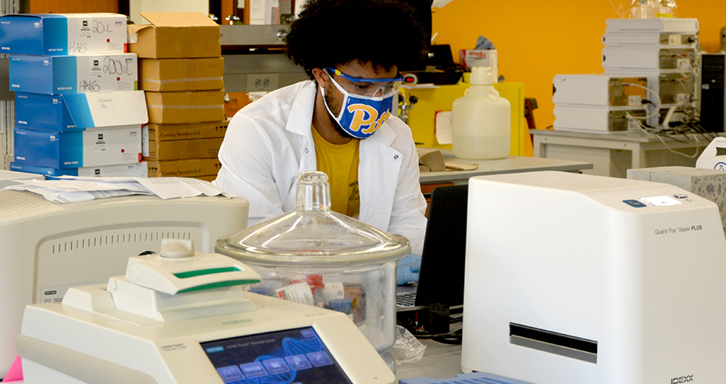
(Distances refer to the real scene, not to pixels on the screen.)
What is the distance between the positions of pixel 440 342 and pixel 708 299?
19.6 inches

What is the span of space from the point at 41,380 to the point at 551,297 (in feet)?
2.31

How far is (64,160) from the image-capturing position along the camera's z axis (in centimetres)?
357

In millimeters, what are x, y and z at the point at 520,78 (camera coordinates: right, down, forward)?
(1351, -969, 8893)

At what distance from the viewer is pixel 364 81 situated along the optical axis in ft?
7.80

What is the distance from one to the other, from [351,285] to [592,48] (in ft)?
27.3

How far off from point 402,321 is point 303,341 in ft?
2.28

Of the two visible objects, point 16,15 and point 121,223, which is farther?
point 16,15

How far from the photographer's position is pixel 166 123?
12.4 feet

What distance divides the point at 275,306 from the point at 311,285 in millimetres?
158

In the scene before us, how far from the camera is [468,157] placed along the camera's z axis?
4.56 meters

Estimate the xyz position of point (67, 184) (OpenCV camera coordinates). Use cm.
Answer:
(-45, -1, 158)

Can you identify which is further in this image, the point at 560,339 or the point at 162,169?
the point at 162,169

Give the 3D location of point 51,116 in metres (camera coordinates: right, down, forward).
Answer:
(-1.05, -0.25, 3.54)

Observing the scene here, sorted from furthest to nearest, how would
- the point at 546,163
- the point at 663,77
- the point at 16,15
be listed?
the point at 663,77
the point at 546,163
the point at 16,15

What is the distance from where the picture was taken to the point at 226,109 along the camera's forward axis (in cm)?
538

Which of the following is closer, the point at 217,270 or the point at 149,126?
the point at 217,270

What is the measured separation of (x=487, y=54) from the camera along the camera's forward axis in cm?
534

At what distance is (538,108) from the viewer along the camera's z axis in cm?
899

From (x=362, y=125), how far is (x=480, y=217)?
924 mm

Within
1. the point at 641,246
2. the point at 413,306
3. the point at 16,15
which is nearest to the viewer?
the point at 641,246

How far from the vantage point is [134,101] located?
368 centimetres

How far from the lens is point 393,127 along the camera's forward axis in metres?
2.83
